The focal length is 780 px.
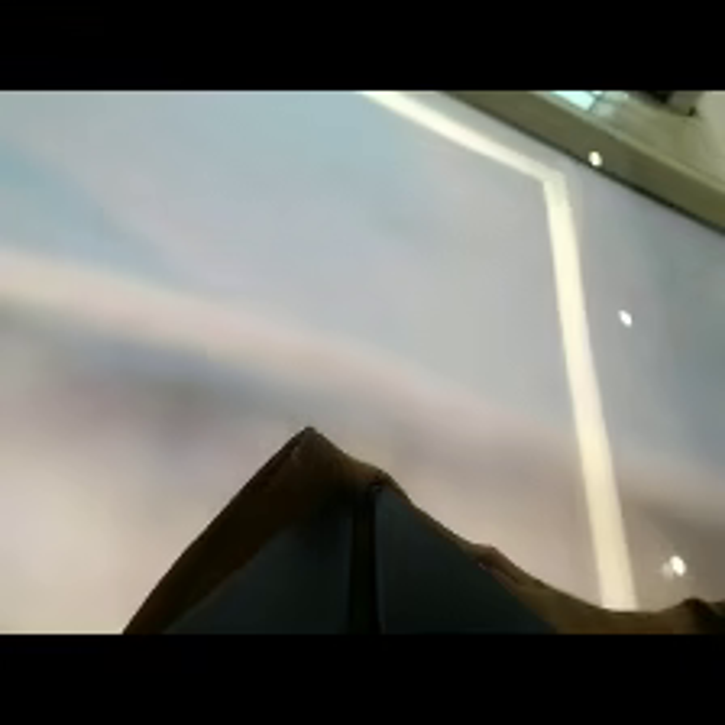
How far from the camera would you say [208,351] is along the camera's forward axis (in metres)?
0.445

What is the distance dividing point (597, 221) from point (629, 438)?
0.703 ft

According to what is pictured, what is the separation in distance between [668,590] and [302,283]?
0.979 ft

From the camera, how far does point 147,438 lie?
40.0cm

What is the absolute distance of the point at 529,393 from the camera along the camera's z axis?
0.531m

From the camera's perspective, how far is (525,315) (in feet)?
1.857

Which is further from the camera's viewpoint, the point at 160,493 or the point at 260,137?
the point at 260,137

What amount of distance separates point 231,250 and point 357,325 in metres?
0.092

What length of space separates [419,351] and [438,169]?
0.191 metres

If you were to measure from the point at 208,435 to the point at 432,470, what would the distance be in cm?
13.7

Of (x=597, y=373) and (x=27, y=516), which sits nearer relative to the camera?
(x=27, y=516)

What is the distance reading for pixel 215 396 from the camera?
431mm

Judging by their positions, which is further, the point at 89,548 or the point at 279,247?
the point at 279,247

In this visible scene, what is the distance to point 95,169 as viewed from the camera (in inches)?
18.66

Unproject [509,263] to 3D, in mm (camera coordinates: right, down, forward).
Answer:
(130, -84, 588)

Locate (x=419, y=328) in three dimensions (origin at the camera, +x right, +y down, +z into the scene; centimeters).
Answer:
(5.4, -3.1, 52.1)

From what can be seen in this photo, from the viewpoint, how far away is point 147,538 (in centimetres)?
37.1

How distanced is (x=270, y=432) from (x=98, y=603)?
0.132 meters

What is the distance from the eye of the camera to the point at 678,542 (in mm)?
514

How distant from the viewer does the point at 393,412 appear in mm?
477

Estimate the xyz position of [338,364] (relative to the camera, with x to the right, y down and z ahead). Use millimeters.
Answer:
(0, -7, 479)
